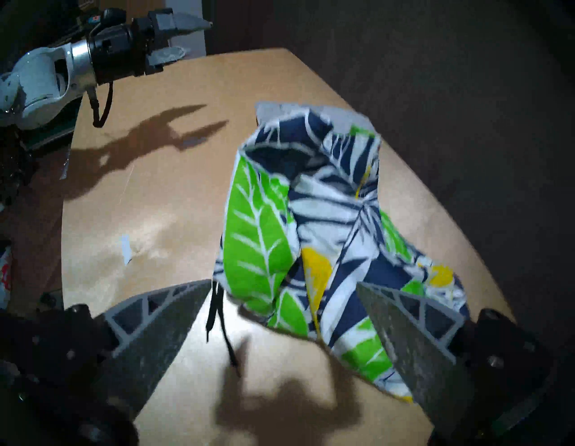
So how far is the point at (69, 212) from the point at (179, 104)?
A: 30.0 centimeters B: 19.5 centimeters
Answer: A
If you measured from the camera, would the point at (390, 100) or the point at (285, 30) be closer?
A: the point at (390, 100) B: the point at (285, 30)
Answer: A
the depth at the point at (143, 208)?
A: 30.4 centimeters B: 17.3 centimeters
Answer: A
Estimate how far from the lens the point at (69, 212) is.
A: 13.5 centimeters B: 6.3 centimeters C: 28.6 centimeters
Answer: C
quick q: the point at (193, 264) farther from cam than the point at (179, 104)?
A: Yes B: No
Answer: B
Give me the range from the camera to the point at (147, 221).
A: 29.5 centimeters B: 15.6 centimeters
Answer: A
